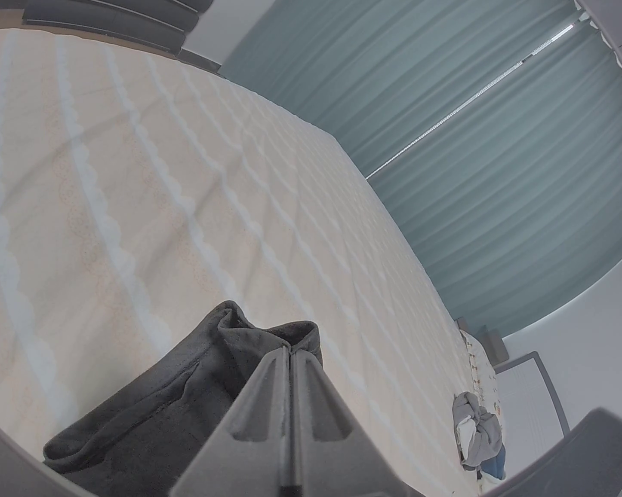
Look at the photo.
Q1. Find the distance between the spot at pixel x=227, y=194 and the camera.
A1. Close to 25.3 cm.

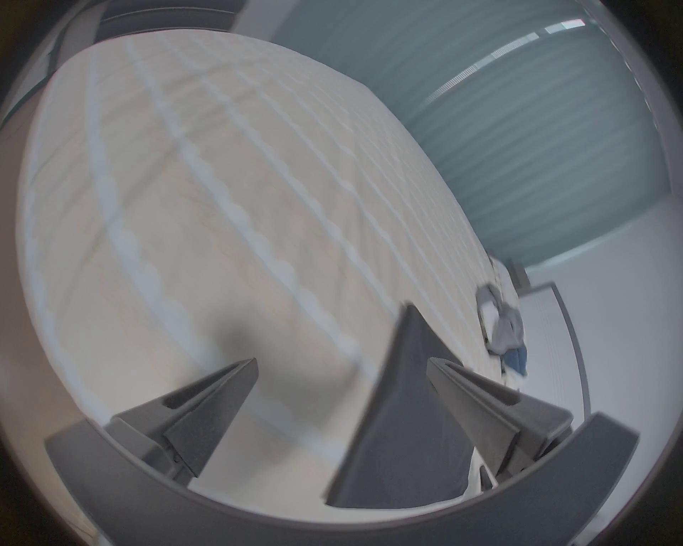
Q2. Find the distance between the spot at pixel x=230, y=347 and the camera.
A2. Close to 9.5 cm.

